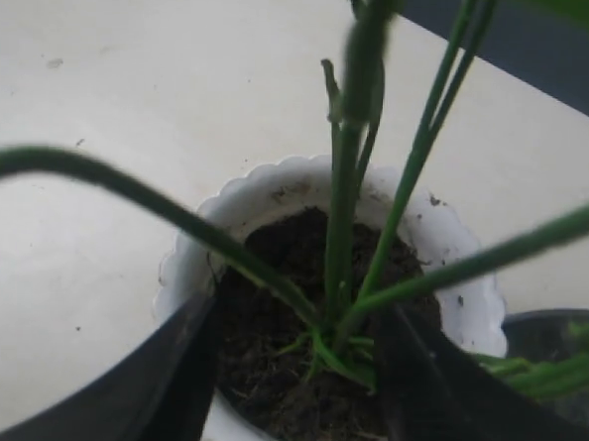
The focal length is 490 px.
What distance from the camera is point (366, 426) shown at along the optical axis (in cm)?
18.0

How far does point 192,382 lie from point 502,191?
0.252 metres

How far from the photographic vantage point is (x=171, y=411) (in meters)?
0.080

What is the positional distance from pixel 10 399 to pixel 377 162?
0.229 metres

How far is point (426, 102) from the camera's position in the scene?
32.4cm

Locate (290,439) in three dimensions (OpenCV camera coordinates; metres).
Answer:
(-0.002, 0.077, 0.177)

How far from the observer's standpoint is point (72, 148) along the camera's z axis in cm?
29.8

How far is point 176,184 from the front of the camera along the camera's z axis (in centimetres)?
28.9

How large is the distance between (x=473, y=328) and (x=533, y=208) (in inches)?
5.63

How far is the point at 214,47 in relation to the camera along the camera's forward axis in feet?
1.111

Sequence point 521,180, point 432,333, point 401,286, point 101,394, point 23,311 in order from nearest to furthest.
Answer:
1. point 101,394
2. point 432,333
3. point 401,286
4. point 23,311
5. point 521,180

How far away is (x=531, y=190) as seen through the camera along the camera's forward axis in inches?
11.64

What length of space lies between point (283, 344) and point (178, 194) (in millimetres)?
123

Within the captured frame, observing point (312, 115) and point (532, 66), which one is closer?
point (312, 115)

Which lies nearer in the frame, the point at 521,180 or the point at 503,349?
the point at 503,349

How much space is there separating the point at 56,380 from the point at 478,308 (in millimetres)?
195

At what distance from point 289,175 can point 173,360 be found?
122mm

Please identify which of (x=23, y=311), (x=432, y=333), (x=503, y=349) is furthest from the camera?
(x=23, y=311)

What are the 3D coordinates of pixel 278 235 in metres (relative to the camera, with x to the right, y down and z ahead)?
(-0.007, 0.007, 0.216)

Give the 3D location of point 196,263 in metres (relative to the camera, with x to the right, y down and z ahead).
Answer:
(-0.037, 0.016, 0.187)

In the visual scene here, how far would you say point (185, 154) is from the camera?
0.299 m

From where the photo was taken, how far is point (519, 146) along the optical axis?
12.22 inches

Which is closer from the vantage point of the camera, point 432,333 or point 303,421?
point 432,333
